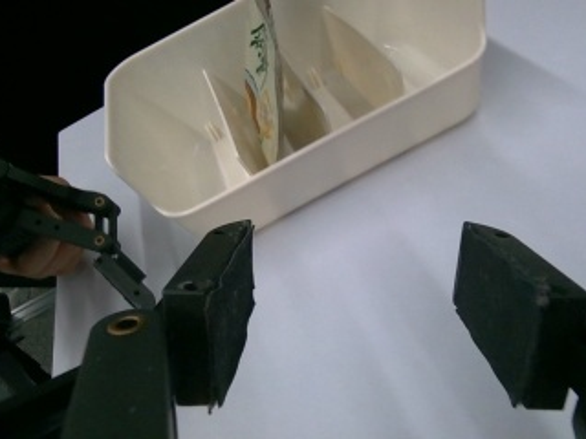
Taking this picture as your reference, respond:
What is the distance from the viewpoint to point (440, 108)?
242 millimetres

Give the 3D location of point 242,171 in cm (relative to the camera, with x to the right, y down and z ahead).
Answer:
(-4.0, -3.9, 32.5)

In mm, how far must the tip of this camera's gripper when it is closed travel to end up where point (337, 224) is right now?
145

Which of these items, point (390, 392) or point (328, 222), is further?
point (328, 222)

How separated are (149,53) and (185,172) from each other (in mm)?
91

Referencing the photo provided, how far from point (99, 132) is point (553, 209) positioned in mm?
445

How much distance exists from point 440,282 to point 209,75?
0.763 ft

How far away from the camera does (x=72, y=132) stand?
479 millimetres

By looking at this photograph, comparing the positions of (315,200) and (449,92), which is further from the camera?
(315,200)

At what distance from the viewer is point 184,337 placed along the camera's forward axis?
71 millimetres

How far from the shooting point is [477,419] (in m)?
0.16

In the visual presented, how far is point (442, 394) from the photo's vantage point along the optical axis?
0.17 meters

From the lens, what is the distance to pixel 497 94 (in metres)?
0.27

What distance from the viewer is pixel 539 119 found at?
0.24 meters

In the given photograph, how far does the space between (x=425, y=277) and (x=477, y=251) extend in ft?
0.41

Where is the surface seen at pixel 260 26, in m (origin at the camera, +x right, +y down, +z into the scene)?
(-0.020, -0.122, 0.253)

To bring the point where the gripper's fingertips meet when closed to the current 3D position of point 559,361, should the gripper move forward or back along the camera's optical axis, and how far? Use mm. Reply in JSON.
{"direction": "back", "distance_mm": 43}

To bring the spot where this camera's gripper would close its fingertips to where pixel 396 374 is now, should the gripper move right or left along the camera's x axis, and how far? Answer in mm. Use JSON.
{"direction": "right", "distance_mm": 34}

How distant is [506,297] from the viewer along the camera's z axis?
0.256ft

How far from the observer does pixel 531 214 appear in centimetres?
20.8

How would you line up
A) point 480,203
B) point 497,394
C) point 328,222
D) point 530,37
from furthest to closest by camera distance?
point 530,37 → point 328,222 → point 480,203 → point 497,394

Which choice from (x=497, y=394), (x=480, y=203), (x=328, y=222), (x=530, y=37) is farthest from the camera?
(x=530, y=37)

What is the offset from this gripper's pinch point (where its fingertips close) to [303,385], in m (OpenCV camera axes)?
(-0.010, 0.078, 0.091)

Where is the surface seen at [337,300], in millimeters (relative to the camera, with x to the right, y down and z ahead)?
(26, 46, 223)

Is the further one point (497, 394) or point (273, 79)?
point (273, 79)

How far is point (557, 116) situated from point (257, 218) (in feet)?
0.66

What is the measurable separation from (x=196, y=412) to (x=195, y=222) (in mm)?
105
